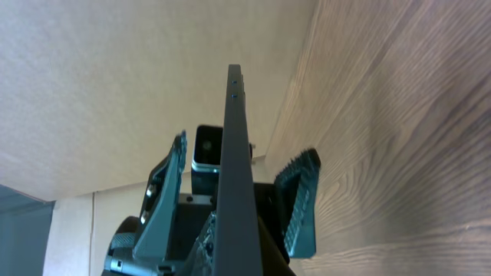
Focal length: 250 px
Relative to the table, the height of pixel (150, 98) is 31.8 centimeters.
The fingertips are 24.6 centimeters off the table.
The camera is 25.7 centimeters above the table.
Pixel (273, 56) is 5.8 centimeters above the table.
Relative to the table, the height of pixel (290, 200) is 19.5 centimeters.
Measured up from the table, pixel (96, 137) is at 46.6 centimeters.
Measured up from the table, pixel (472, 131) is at 0.0 centimeters.
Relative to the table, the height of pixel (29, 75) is 48.4 centimeters.
